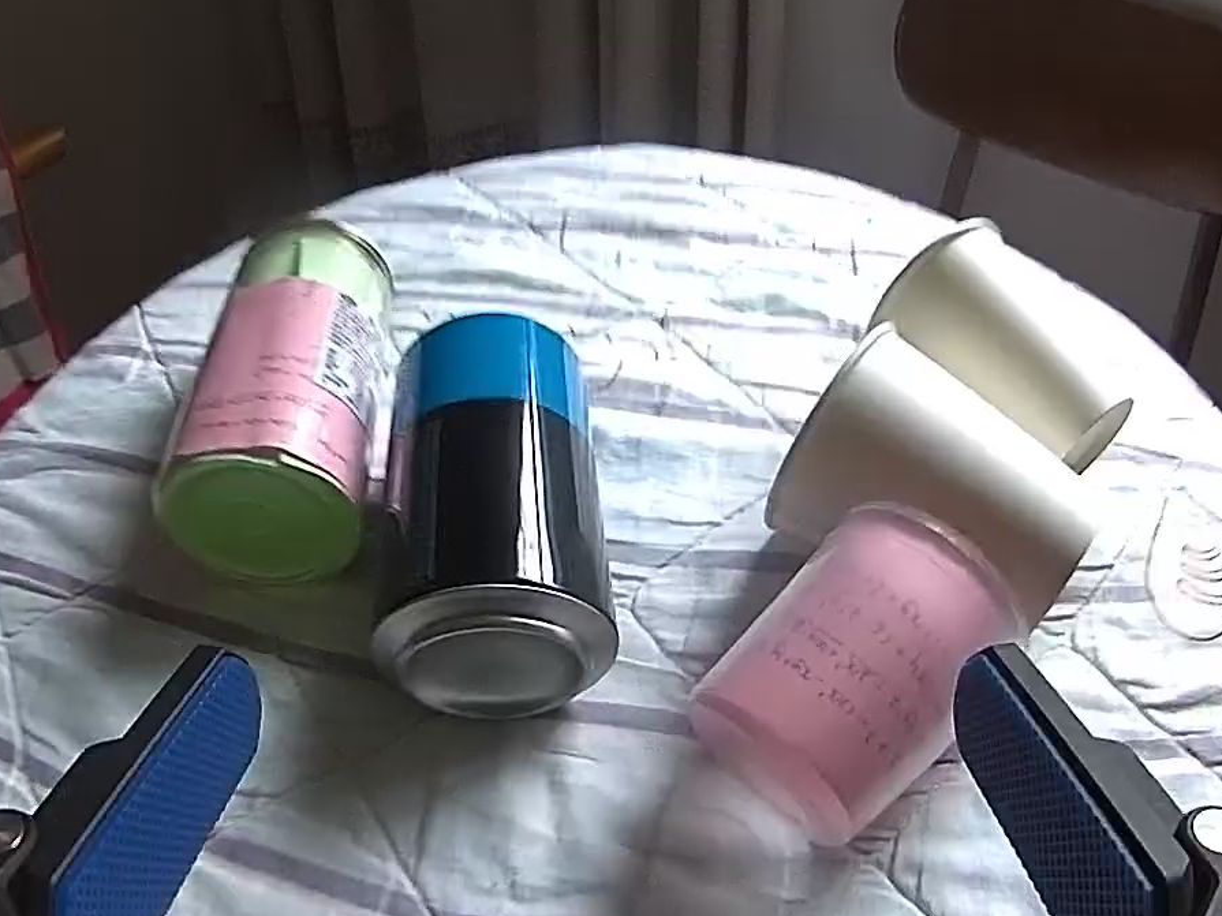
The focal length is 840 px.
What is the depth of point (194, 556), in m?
0.244
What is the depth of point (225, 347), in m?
0.256
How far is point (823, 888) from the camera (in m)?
0.182
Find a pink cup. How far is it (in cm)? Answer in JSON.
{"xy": [828, 703], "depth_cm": 17.0}
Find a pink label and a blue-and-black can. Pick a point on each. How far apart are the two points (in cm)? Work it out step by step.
Pink label: pixel (290, 370), depth ≈ 24.6 cm
Blue-and-black can: pixel (494, 623), depth ≈ 19.2 cm
Offset across the image ≈ 9.4 cm
Depth offset = 24.6 - 19.2 = 5.4 cm
Straight-line distance = sqrt(offset across the image^2 + depth offset^2) = sqrt(9.4^2 + 5.4^2) = 10.8 cm
